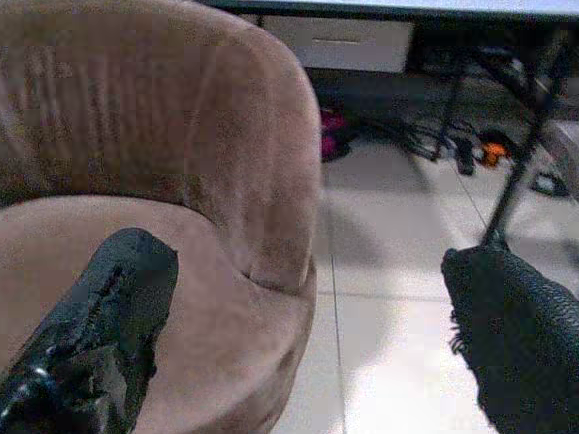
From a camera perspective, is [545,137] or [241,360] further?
[545,137]

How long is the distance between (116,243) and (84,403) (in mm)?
34

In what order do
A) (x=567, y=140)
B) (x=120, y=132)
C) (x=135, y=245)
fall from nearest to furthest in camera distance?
(x=135, y=245), (x=120, y=132), (x=567, y=140)

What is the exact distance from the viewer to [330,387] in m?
0.904

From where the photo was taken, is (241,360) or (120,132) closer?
(241,360)

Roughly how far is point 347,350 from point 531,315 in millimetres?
966

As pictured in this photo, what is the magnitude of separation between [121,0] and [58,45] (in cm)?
13.8

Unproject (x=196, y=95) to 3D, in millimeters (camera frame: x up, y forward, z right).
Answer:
(205, 685, -157)

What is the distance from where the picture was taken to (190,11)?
71.1 cm

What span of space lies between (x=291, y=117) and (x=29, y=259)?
45.8 cm

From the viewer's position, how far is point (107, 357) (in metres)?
0.065

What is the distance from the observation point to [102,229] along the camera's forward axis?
70.0cm

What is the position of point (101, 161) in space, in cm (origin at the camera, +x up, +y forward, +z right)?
(10.5, 76.4, -35.6)

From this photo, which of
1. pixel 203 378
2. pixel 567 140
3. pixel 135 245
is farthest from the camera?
pixel 567 140

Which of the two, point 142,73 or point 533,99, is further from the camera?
point 533,99

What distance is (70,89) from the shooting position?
2.366 ft

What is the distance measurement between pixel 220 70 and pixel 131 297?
2.118 ft

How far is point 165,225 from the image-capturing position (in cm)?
73.1

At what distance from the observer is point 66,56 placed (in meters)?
0.713

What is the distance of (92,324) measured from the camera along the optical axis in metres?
0.064

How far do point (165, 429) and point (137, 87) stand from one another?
1.801 ft

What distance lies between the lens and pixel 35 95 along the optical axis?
0.719 metres

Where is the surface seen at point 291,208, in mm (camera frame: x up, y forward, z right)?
(11, 551, 3)
